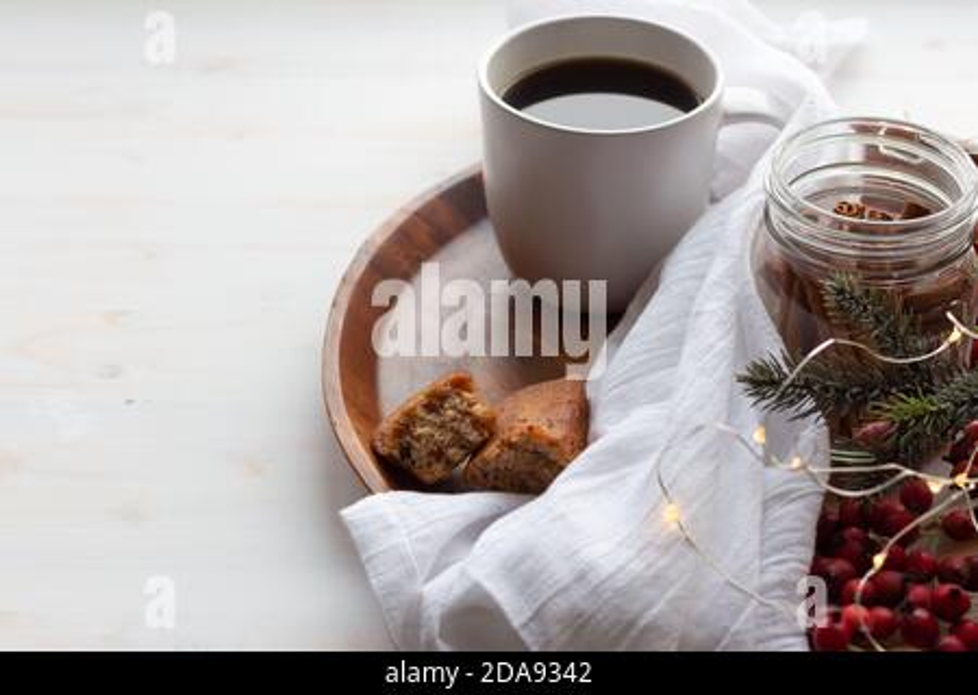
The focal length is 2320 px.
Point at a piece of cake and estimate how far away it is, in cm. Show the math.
Location: (435, 428)
Edge pixels: (385, 459), (481, 398)
Size in pixels = sqrt((481 - 385)^2 + (459 - 398)^2) = 114 px
Physical size ≈ 4.0 cm
Depth = focal length * physical size / size in pixels = 2320 * 4.0 / 114 = 81.4 cm
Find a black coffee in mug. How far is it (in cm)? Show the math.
Location: (603, 94)
Edge pixels: (503, 94), (698, 96)
Size in pixels = sqrt((698 - 503)^2 + (96 - 94)^2) = 195 px
Physical size ≈ 7.5 cm
Depth = focal length * physical size / size in pixels = 2320 * 7.5 / 195 = 89.2 cm
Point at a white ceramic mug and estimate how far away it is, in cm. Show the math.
Location: (598, 168)
Edge pixels: (550, 276), (655, 24)
Size in pixels = sqrt((655 - 550)^2 + (276 - 24)^2) = 273 px
Physical size ≈ 10.2 cm
Depth = focal length * physical size / size in pixels = 2320 * 10.2 / 273 = 86.7 cm
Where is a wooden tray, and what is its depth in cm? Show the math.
Location: (400, 376)
Edge pixels: (353, 468), (474, 168)
Size in pixels = sqrt((474 - 353)^2 + (468 - 168)^2) = 323 px
Physical size ≈ 12.4 cm
Depth = focal length * physical size / size in pixels = 2320 * 12.4 / 323 = 89.1 cm
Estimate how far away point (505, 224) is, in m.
0.89
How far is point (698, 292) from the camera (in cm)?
84.1
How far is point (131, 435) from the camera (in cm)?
86.8
